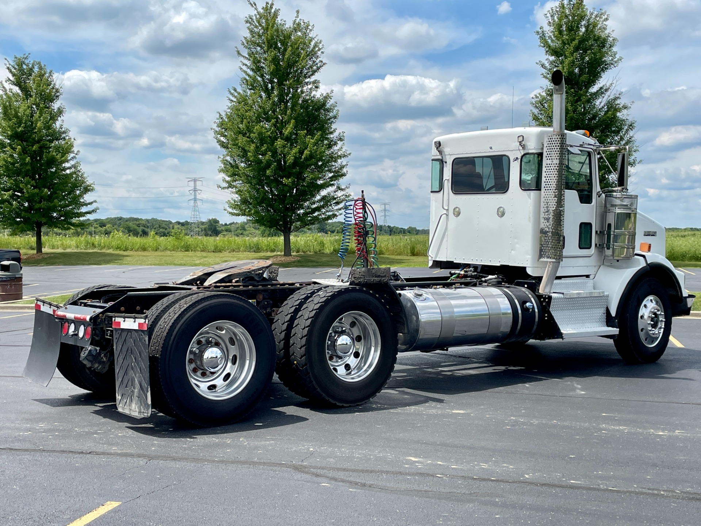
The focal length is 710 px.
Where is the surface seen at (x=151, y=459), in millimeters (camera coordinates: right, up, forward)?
(-1491, -1472, 5281)

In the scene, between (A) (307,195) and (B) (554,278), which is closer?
(B) (554,278)

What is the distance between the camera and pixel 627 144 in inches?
1172

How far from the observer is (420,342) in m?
8.00

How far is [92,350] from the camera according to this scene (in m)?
6.46

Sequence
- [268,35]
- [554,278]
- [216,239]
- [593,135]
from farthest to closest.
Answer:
1. [216,239]
2. [268,35]
3. [593,135]
4. [554,278]

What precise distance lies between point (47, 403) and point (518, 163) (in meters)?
6.20

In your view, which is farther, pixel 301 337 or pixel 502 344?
pixel 502 344

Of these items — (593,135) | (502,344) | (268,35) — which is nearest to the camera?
(502,344)

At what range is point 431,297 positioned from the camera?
8203mm

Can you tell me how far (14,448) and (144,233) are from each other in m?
46.3

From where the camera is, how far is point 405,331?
7.82 metres

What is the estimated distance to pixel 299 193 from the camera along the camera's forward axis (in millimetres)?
34531

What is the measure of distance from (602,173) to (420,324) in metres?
7.08

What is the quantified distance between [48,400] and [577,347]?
793cm

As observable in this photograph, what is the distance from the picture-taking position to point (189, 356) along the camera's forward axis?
6.23m

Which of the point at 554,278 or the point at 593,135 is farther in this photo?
the point at 593,135

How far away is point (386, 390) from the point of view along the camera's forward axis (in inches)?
312

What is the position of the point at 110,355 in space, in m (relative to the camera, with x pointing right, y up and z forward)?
(-2.30, -0.89, 6.77)

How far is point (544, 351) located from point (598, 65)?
22.1m

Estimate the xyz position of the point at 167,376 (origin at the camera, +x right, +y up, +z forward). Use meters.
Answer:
(-1.53, -0.95, 5.88)

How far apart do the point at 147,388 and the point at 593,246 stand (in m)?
6.38

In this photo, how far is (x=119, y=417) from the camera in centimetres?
664
